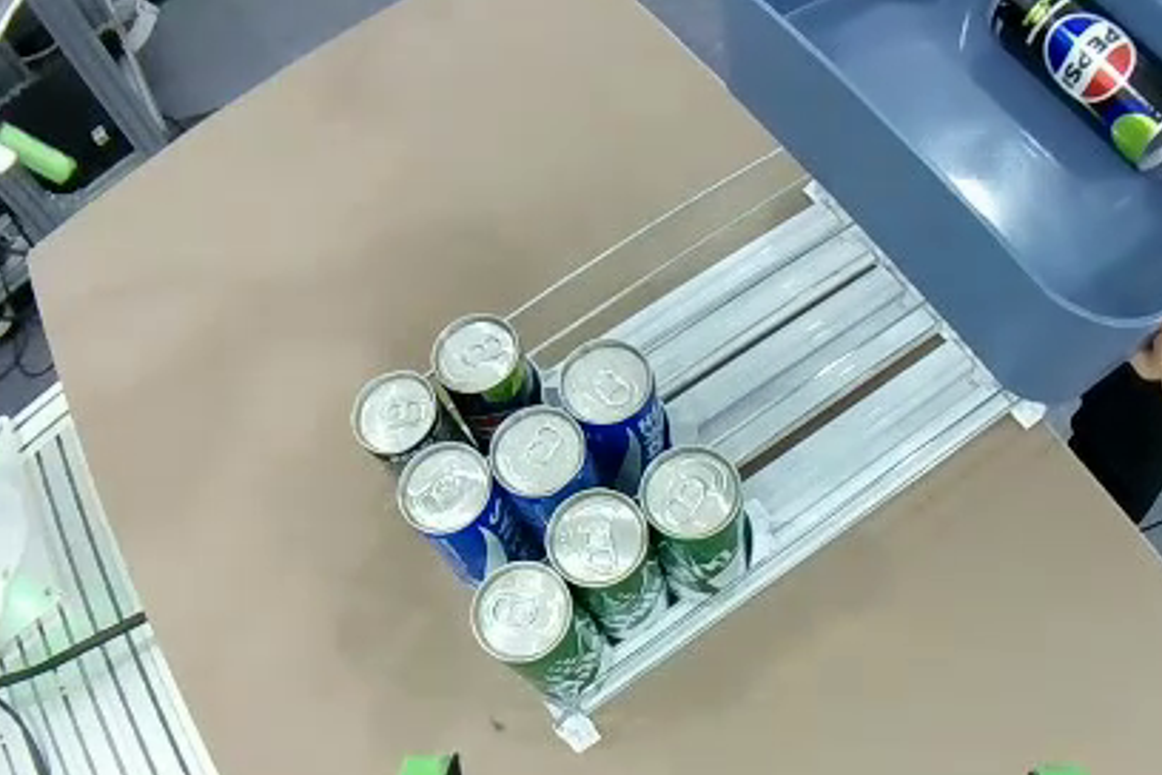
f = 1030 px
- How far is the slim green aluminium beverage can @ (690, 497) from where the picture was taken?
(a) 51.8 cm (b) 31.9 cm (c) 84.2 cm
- a
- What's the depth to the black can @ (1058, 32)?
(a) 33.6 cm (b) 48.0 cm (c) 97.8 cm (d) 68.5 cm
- b
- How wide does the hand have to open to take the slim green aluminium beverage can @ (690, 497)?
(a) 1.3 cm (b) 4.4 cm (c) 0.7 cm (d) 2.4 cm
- b
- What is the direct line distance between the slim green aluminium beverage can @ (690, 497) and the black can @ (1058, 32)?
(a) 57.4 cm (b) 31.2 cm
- b
